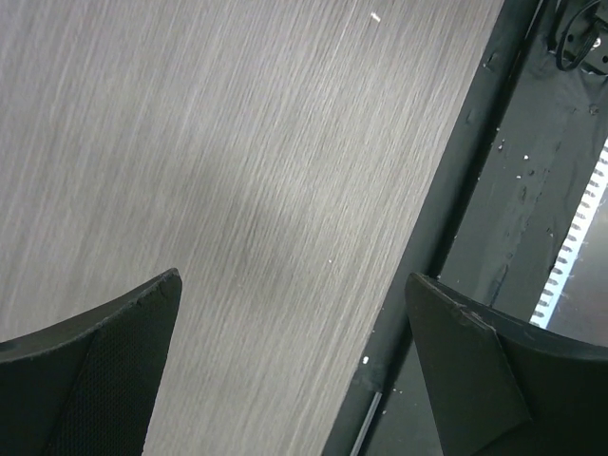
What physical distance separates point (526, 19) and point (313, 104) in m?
0.204

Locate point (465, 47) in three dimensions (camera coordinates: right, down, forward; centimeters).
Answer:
(13.1, -14.9, 30.1)

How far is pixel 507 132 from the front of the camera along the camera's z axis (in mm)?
317

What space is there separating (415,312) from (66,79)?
26.5 centimetres

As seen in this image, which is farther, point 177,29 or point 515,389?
point 177,29

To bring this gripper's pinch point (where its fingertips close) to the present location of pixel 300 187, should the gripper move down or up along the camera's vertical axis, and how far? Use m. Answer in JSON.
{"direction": "up", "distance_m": 0.051}

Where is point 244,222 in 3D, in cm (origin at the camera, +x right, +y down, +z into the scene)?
(-4.6, -0.6, 28.4)

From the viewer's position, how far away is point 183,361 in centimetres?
28.7

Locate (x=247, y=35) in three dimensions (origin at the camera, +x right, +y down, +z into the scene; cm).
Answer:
(-4.1, -14.0, 26.8)

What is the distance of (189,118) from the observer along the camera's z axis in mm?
267

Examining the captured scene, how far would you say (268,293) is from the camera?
294 mm

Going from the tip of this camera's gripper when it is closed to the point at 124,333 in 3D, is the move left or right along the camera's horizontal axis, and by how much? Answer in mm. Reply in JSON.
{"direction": "left", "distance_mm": 45}

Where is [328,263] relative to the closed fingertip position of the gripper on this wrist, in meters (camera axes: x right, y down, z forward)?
(0.022, 0.009, 0.152)

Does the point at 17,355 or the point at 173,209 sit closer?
the point at 17,355

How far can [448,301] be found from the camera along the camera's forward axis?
0.354 feet

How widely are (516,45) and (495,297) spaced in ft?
0.721

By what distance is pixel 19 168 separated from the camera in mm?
249

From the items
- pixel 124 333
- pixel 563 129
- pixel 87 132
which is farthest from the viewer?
pixel 563 129

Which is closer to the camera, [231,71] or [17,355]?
[17,355]

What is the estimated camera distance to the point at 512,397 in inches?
3.02

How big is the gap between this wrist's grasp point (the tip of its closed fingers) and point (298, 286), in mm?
151

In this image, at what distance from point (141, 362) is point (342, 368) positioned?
23.4 cm

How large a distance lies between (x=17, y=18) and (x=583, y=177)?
45.7 centimetres

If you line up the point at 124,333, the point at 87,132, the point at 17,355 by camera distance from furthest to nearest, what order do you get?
the point at 87,132, the point at 124,333, the point at 17,355

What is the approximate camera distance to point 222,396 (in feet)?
0.973

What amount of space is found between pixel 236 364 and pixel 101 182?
0.169 meters

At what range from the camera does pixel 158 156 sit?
266 millimetres
